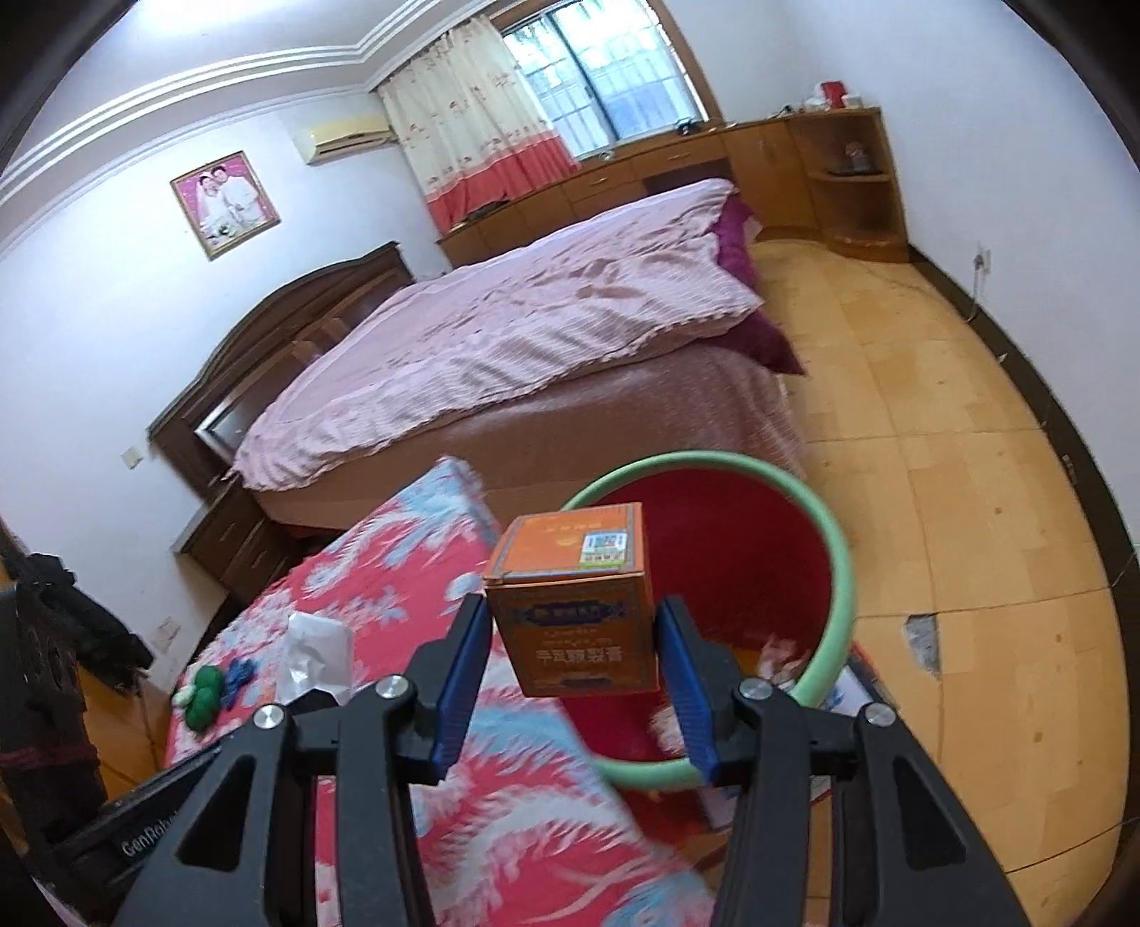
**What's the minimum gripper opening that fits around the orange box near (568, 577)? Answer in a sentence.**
I'd say 0.044 m.

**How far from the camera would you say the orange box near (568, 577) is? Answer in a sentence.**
I'd estimate 0.111 m.

